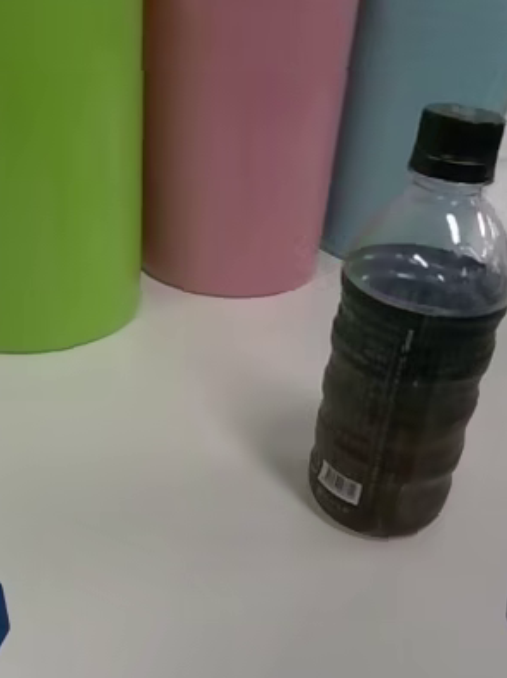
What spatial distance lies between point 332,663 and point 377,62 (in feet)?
1.383

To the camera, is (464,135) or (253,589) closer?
(464,135)

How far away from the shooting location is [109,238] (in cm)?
42.4

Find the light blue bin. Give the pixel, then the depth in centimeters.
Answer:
(427, 76), 50.3 centimeters

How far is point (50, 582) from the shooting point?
0.274 metres

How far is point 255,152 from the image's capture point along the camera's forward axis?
46.2 cm

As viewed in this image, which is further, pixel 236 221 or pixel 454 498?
pixel 236 221

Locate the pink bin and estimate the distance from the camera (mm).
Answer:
[246,114], 448 mm

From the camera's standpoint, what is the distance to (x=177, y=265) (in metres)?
0.511

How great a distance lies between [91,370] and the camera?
417mm

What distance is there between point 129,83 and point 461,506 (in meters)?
0.296

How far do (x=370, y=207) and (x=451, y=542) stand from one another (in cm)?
32.5

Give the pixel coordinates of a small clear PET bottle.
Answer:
(408, 334)

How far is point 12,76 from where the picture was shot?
34.8 centimetres

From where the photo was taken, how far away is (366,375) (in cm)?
27.2

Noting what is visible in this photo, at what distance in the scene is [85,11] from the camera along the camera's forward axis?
0.352 metres

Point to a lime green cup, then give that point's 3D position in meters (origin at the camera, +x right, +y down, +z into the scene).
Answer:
(9, 128), at (-0.126, -0.108, 0.360)

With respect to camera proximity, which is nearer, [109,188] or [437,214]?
[437,214]

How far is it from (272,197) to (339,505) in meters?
0.249

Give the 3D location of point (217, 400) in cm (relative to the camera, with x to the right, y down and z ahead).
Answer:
(-2.1, 3.7, 40.1)

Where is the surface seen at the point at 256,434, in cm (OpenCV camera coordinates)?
(0.2, 5.3, 37.3)
